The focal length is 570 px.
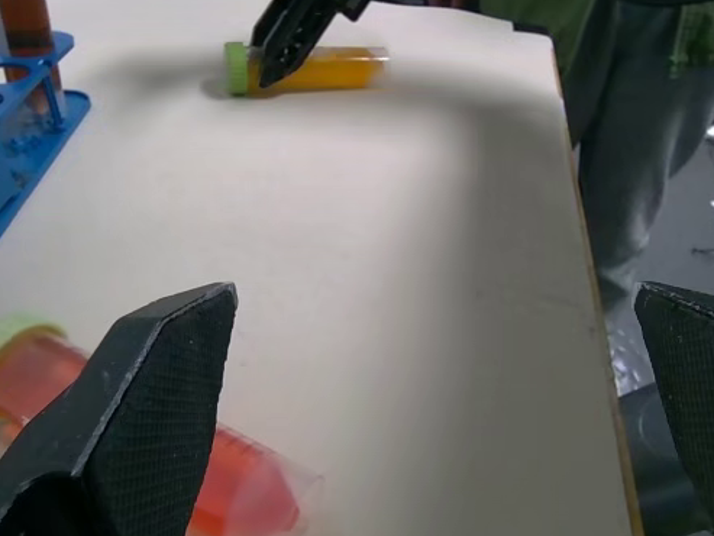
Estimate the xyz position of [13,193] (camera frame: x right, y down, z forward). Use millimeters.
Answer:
(-164, -36, 277)

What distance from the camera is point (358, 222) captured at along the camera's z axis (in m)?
0.29

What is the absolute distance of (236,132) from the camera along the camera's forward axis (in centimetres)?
35.1

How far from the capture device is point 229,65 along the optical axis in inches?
14.82

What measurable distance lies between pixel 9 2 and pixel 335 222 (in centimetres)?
20.5

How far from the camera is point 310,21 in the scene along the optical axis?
1.201ft

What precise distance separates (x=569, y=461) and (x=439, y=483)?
46 mm

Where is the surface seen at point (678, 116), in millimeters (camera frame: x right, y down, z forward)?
(460, -217, 784)

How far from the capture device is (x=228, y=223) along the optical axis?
11.05 inches

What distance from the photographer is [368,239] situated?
0.912 feet

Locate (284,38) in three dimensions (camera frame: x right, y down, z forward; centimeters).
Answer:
(-4.7, -14.9, 36.8)

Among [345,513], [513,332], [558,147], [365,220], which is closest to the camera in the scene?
[345,513]

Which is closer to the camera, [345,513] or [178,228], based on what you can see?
[345,513]

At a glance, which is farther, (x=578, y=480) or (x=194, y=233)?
(x=194, y=233)

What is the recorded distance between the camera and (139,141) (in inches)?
13.30

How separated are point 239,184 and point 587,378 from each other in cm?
19.7

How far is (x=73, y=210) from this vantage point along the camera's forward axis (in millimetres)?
283

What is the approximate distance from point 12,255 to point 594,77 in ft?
2.53

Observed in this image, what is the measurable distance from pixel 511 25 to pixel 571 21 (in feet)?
0.52

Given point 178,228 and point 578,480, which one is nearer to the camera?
point 578,480

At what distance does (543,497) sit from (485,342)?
66mm

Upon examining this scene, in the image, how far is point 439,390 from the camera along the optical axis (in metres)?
0.21

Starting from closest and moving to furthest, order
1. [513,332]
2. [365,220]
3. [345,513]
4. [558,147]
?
[345,513] < [513,332] < [365,220] < [558,147]
